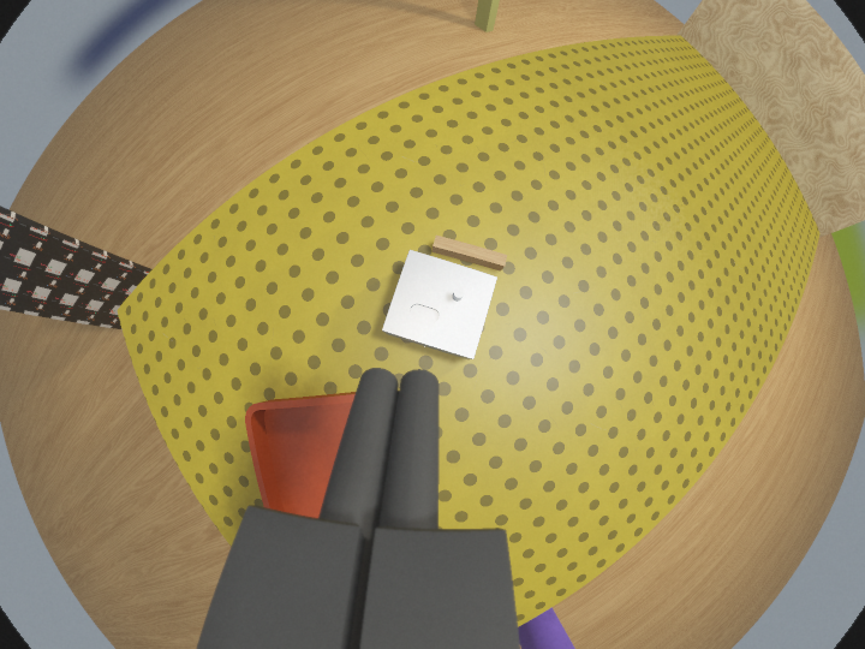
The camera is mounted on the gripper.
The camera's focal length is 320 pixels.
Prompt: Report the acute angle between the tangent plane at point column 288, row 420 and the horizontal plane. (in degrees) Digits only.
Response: 0

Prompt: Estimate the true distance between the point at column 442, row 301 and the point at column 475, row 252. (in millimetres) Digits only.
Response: 70

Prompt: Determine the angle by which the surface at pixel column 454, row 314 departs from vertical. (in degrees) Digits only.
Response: 90

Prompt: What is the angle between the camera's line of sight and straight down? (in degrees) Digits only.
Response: 7

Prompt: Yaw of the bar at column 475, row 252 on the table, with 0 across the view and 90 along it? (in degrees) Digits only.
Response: 15

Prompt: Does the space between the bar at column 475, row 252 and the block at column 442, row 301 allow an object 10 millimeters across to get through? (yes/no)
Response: yes

